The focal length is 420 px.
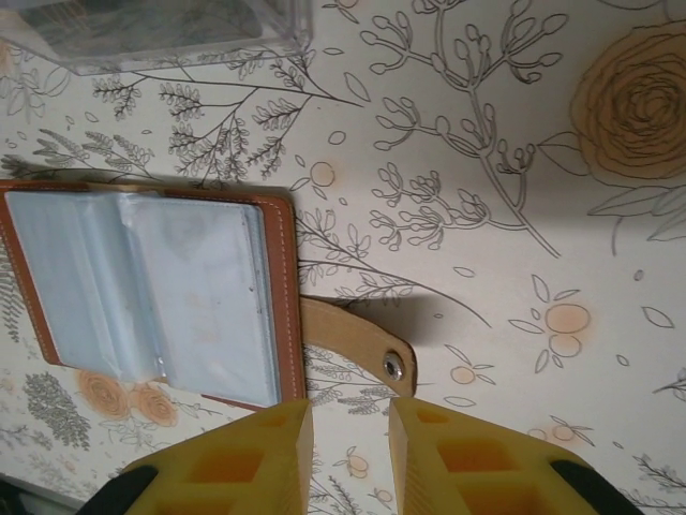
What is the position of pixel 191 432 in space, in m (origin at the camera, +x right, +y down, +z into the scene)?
(-0.086, 0.097, 0.230)

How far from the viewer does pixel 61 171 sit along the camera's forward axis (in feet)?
0.63

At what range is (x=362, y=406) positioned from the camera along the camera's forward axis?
0.18 metres

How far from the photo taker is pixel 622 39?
10.4 centimetres

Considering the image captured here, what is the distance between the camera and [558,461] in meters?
0.06

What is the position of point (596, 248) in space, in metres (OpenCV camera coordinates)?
(0.075, -0.003, 0.124)

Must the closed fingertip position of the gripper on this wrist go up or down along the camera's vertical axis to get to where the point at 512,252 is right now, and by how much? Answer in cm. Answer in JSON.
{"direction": "up", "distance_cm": 3.7}

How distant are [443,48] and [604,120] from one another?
4.8 cm

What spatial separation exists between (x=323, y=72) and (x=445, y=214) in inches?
2.37

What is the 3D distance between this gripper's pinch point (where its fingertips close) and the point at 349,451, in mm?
111

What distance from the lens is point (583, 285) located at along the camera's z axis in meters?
0.13

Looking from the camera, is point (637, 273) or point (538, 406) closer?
point (637, 273)

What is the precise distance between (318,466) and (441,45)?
0.19m

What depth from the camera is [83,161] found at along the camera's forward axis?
18.6cm

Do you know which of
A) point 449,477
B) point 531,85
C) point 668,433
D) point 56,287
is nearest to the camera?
point 449,477

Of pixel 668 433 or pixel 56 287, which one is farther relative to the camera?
pixel 56 287

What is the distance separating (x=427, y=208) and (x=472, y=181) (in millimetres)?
17

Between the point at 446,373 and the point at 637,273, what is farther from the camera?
the point at 446,373

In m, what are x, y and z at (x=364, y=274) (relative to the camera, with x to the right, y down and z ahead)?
(0.007, 0.006, 0.155)

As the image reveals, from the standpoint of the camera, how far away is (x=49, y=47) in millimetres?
159

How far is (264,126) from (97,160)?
3.45 inches

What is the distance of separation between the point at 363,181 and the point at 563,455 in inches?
3.94

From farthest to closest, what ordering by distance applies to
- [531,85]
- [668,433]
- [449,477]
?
[668,433], [531,85], [449,477]

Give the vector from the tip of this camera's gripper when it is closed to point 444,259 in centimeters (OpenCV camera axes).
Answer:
(3.2, -3.5, 4.9)

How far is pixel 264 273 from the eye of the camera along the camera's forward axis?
16.3 centimetres

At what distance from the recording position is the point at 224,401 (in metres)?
0.21

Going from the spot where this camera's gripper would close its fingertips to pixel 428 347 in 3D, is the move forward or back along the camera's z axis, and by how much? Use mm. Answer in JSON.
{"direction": "forward", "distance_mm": 63}
